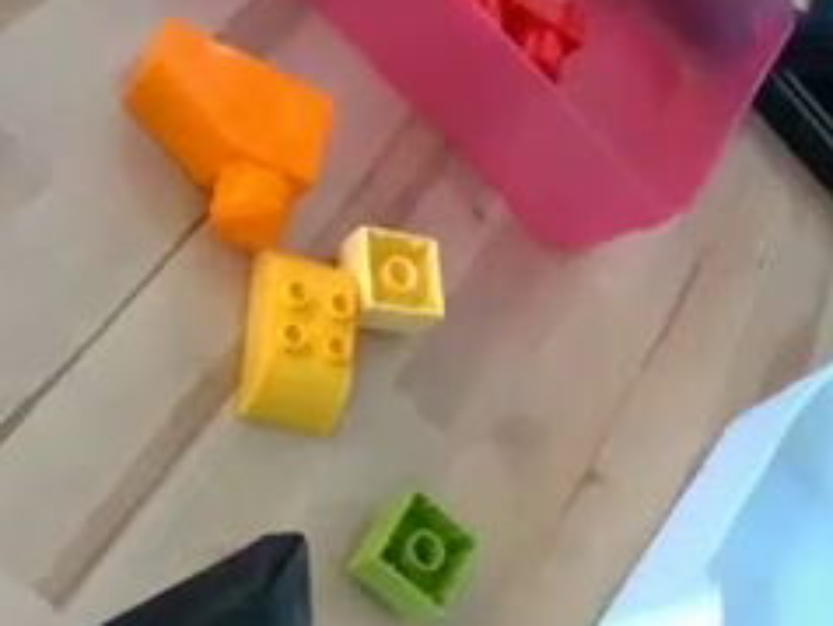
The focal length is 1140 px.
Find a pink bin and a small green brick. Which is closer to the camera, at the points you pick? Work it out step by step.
Pink bin: pixel (593, 145), depth: about 43.4 cm
Small green brick: pixel (411, 561), depth: about 37.5 cm
Compare the depths: 37.5 < 43.4
Closer to the camera: small green brick
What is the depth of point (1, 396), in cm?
33.2
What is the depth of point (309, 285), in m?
0.389
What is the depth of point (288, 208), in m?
0.390
